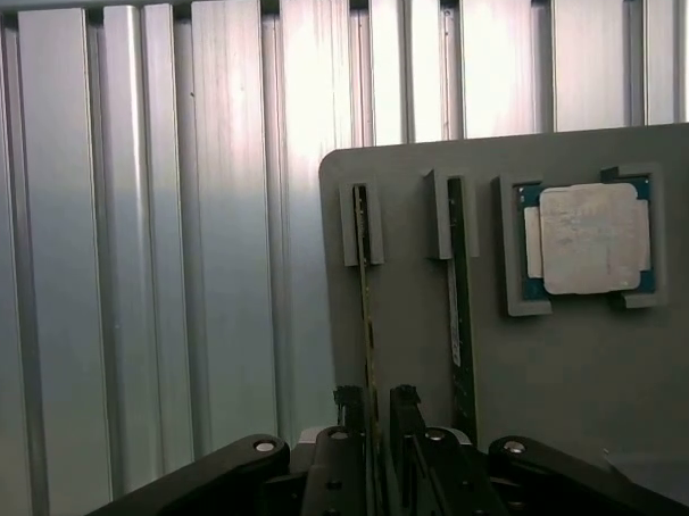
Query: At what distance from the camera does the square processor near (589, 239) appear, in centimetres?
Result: 17.6 cm.
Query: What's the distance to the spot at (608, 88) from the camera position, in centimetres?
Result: 19.5 cm.
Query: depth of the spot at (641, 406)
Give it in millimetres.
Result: 191 mm.
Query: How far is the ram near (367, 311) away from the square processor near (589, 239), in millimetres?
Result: 92 mm.
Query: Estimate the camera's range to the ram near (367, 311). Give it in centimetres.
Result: 18.2 cm.
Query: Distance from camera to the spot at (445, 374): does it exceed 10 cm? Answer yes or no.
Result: Yes.
